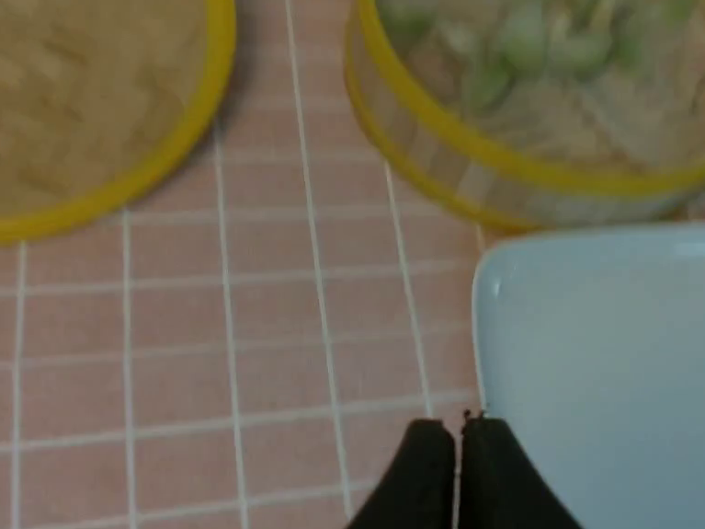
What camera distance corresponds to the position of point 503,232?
47.6 cm

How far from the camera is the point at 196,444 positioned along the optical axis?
1.313ft

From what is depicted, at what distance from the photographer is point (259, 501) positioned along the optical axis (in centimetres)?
39.2

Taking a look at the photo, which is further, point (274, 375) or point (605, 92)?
point (605, 92)

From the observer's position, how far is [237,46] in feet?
1.69

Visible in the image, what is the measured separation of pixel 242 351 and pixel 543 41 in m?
0.25

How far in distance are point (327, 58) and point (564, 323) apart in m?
0.22

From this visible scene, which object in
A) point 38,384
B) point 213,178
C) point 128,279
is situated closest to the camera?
point 38,384

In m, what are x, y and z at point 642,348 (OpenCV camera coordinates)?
(0.161, 0.047, 0.449)

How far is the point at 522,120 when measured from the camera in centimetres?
48.5

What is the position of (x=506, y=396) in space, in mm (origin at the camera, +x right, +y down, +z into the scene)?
(79, 69, 423)

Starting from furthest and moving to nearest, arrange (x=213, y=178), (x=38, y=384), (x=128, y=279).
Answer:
(x=213, y=178)
(x=128, y=279)
(x=38, y=384)

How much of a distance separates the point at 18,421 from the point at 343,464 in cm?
14.8

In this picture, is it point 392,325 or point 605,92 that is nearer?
point 392,325

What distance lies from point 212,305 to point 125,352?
4.7 cm

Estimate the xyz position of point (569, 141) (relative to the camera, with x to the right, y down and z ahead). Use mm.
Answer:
(128, -73, 482)

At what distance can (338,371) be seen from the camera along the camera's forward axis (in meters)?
0.42

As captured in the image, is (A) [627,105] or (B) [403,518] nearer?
(B) [403,518]

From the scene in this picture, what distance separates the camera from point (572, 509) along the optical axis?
0.40m

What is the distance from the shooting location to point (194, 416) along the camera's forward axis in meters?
0.41

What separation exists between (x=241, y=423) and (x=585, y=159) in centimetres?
24.4

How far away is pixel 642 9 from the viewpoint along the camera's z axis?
0.53 m

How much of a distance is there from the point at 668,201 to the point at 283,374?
0.23 metres
